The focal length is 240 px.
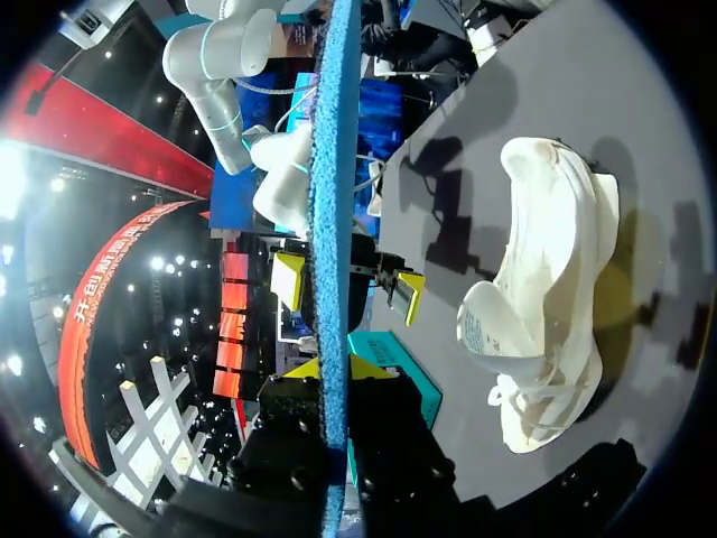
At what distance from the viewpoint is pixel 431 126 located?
48.3 centimetres

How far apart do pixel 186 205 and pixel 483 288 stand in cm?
591.4

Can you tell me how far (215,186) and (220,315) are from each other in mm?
4299

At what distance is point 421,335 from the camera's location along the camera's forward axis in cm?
51.6

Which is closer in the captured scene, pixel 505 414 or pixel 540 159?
pixel 540 159

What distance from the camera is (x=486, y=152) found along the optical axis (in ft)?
0.99

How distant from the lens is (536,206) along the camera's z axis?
0.484 ft

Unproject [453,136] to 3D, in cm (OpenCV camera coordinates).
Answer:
(20.9, -26.9, 39.6)

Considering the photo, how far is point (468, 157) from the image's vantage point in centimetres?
35.2

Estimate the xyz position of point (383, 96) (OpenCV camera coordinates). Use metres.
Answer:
(0.364, -1.884, 2.098)

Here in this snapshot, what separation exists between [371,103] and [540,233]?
264.9 centimetres

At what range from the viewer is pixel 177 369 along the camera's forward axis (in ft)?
14.19

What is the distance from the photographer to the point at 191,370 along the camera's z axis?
479.5cm

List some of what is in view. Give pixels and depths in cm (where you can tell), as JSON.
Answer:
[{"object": "shoe", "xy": [550, 290]}, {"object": "insole", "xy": [334, 201], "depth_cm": 4.7}]

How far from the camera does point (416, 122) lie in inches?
88.84

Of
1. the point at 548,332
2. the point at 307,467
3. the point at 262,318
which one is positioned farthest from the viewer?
the point at 262,318

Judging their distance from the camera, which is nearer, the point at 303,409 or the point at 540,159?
the point at 303,409

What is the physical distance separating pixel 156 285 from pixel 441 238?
544.4 centimetres
